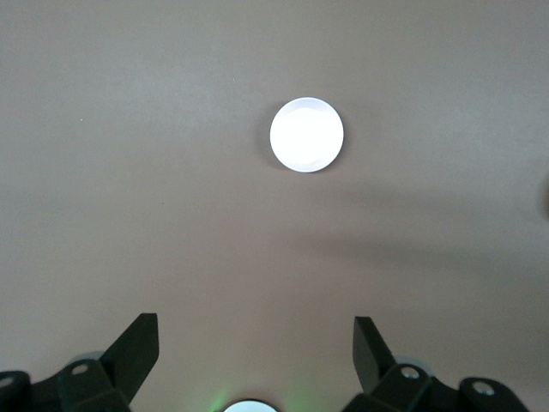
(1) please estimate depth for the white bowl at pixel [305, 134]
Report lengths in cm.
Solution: I'd say 57.9 cm.
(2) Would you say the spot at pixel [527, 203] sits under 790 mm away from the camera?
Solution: Yep.
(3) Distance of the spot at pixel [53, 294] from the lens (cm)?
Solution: Roughly 66.9 cm from the viewpoint.
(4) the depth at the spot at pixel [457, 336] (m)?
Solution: The camera is 0.650 m from the spot at pixel [457, 336].
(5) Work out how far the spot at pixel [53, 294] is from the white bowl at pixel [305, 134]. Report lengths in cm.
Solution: approx 59.5 cm
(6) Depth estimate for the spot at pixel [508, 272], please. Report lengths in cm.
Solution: I'd say 62.0 cm.
